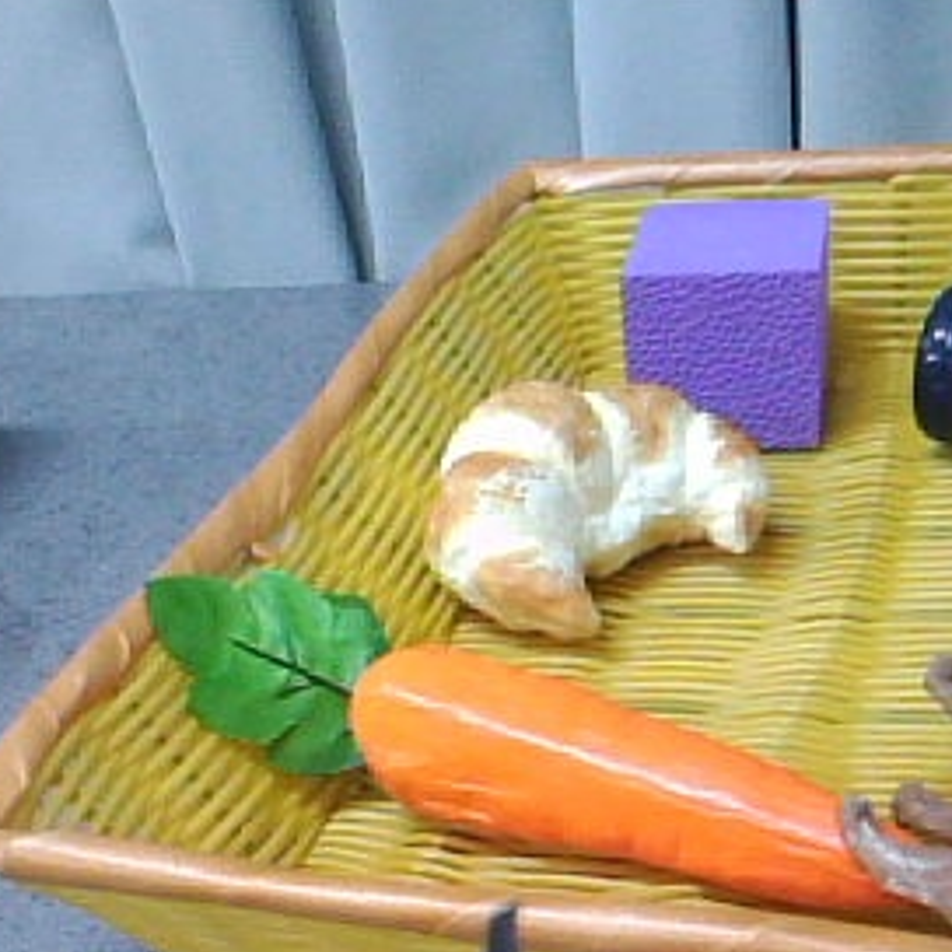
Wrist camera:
Prompt: gripper aperture needed for the carrot seen at (516, 754)?
(A) 6.9cm (B) 3.2cm
Response: B

Prompt: Can u tell how long the carrot seen at (516, 754) is
(A) 1.4cm (B) 2.8cm (C) 5.7cm (D) 11.5cm
Response: D

Prompt: Not the pixel distance, the real one: how far is the purple block seen at (726, 278) from the carrot seen at (516, 754)?
(A) 10.4cm (B) 20.0cm (C) 38.6cm
Response: B

